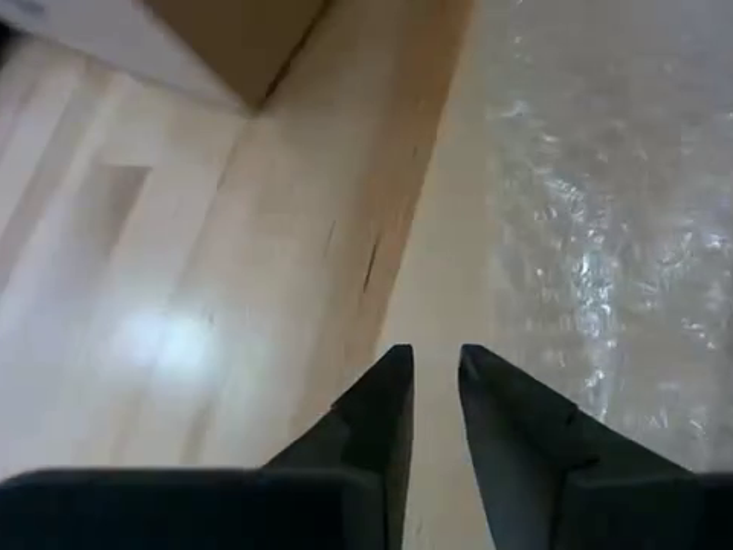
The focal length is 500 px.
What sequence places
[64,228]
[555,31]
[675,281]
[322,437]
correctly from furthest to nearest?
[64,228]
[555,31]
[675,281]
[322,437]

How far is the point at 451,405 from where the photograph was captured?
0.469ft

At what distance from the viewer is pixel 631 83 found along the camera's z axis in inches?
6.00

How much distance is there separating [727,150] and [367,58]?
13.3cm

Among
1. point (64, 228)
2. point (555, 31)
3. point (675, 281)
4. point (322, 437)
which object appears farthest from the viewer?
point (64, 228)

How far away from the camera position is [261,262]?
18.9 centimetres

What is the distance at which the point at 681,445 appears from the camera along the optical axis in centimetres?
11.7

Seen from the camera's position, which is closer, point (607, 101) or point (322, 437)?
point (322, 437)

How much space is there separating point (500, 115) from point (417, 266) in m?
0.060

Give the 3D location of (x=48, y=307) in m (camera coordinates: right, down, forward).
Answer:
(-0.145, 0.015, 0.232)

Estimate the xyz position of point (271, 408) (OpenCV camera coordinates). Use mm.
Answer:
(-32, 45, 167)

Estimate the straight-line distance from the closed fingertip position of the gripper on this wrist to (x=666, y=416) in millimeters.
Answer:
63

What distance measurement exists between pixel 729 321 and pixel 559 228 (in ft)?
0.165

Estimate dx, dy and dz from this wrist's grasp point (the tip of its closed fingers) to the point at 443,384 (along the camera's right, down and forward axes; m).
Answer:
(0.007, 0.012, 0.037)

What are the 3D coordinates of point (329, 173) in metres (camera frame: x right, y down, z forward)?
(-0.014, -0.039, 0.190)

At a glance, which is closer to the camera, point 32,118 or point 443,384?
point 443,384

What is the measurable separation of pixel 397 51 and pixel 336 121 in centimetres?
3.7

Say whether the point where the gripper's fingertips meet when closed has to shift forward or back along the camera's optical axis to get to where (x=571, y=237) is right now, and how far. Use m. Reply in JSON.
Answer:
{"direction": "forward", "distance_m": 0.035}

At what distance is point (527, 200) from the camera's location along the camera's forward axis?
0.153 meters

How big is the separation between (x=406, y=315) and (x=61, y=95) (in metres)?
0.256

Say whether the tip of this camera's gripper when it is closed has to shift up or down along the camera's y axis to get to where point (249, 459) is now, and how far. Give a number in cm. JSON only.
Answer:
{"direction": "down", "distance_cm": 4.1}

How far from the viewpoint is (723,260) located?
0.413 ft

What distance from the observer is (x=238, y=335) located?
0.182m

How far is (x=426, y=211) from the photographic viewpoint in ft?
0.548

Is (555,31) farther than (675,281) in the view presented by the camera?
Yes

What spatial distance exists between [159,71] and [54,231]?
0.311 ft

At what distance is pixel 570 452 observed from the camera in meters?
0.060
